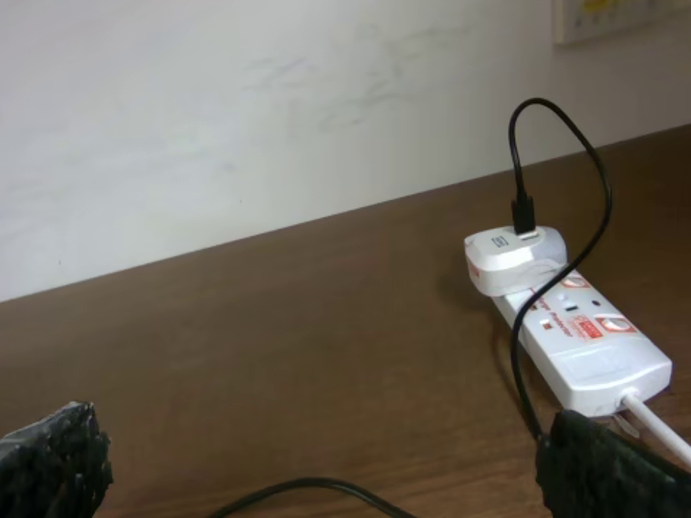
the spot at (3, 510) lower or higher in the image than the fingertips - lower
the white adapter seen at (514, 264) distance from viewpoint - 34.4 centimeters
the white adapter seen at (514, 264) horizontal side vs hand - right
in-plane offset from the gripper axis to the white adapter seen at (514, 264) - right: 13.7 centimeters, down: 7.6 centimeters
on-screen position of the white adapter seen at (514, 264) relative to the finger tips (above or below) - above
